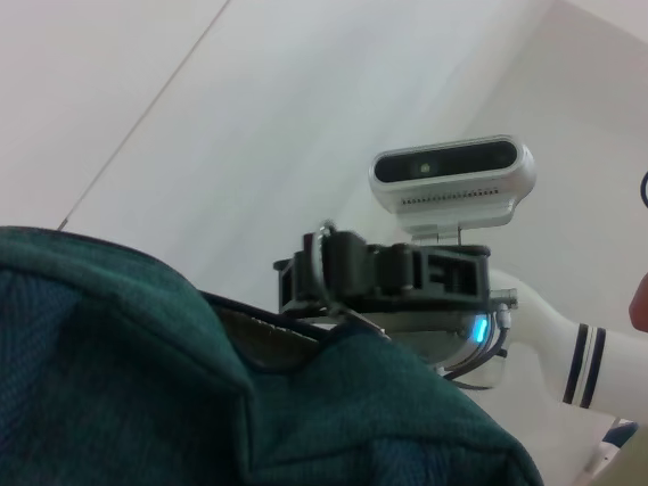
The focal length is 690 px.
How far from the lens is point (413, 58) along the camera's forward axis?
110.7 cm

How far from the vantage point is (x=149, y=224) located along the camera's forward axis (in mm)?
746

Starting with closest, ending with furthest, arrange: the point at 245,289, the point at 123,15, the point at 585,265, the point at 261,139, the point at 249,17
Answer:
the point at 123,15 < the point at 249,17 < the point at 261,139 < the point at 245,289 < the point at 585,265

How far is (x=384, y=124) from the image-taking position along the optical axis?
1.169 m

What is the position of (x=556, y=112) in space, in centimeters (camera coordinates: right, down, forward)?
(55.0, -31.1, 165.2)

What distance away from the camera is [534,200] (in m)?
1.620

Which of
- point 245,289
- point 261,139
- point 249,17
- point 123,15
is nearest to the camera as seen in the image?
point 123,15

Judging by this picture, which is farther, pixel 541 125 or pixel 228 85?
pixel 541 125

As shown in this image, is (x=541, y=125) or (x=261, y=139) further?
(x=541, y=125)

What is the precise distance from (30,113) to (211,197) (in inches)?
12.26

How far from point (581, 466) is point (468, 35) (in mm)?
979

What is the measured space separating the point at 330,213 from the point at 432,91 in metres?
0.305

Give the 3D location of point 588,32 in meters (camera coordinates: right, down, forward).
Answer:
(0.633, -0.506, 1.678)

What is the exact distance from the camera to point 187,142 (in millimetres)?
717

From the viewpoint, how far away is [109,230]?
2.272ft

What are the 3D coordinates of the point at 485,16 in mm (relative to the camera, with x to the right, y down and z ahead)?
(297, -417, 1286)

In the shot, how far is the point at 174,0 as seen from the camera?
58.4 cm

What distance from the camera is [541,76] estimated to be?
65.65 inches

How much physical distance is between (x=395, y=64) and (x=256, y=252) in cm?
35.4

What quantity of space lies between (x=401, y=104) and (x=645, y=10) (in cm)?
76.4

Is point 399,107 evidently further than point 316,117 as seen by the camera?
Yes

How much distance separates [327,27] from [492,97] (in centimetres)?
93.7

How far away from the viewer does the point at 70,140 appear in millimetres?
576
